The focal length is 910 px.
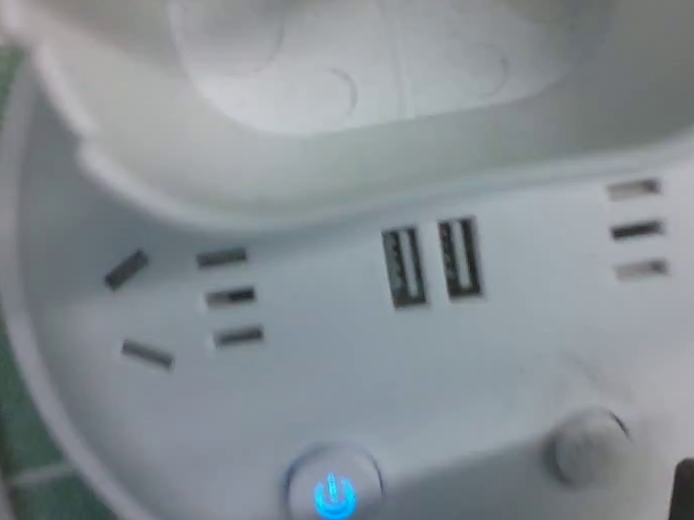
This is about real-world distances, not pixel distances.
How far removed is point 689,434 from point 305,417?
63 millimetres

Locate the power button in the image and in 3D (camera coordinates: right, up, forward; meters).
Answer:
(334, 496), at (-0.002, -0.038, 0.146)

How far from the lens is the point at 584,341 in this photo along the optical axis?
0.144 meters

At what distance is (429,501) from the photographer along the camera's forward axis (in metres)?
0.149

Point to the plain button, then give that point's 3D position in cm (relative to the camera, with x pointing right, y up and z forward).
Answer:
(588, 448), at (3.9, -3.1, 14.7)

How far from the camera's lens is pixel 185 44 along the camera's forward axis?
13.6cm

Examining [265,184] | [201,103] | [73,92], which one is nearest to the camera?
[73,92]

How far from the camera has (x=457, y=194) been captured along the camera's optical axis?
8.5 centimetres

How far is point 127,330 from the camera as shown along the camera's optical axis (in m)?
0.143

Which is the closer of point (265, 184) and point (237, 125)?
point (265, 184)

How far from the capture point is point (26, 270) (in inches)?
5.67

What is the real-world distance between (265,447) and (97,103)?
0.239 feet

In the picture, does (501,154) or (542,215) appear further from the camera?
(542,215)

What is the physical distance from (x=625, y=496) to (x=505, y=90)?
70mm

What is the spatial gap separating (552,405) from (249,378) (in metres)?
0.049

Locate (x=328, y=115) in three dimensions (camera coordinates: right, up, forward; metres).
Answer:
(-0.003, 0.022, 0.139)

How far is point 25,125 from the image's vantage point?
0.138 metres

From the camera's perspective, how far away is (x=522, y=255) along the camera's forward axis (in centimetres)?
14.1

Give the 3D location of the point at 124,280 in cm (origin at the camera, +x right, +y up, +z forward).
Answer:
(-3.4, -0.3, 14.1)
